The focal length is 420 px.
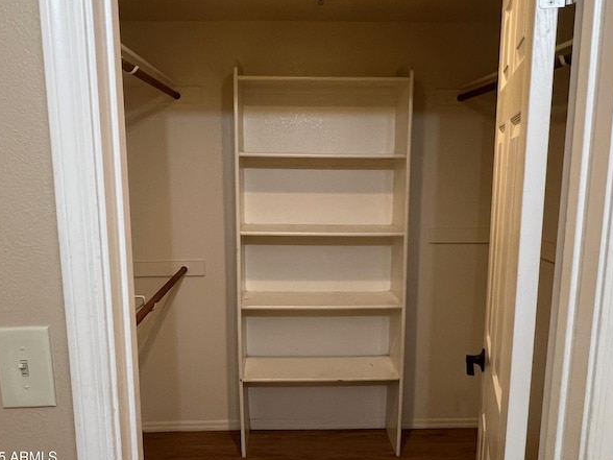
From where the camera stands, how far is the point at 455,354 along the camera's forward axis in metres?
2.61

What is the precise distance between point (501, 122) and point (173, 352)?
220 centimetres

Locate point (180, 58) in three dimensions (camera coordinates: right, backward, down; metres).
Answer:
(-0.69, -2.33, -0.94)

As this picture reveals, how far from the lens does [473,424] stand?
268 centimetres

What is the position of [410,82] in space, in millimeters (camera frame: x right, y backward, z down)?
(520, -2118, -738)

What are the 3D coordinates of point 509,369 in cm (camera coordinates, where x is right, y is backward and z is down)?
(41, -85, 28)

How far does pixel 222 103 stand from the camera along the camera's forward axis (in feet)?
7.78

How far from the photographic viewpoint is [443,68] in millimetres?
2380

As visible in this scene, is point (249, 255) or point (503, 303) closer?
point (503, 303)

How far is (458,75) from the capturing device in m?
2.39

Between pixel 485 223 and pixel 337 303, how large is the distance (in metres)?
1.00

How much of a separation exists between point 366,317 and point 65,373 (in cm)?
206

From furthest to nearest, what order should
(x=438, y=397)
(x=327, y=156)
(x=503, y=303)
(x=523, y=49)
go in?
(x=438, y=397) → (x=327, y=156) → (x=503, y=303) → (x=523, y=49)

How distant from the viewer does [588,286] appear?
2.26 feet

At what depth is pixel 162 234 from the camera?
96.9 inches

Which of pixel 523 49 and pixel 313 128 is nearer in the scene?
pixel 523 49

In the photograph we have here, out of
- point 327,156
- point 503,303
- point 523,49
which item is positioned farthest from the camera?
point 327,156

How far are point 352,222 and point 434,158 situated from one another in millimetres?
601

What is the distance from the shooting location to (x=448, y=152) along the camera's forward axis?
2449 mm

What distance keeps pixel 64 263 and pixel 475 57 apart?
2.39 meters

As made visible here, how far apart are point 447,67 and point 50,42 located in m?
2.22

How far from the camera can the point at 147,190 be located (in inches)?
95.3
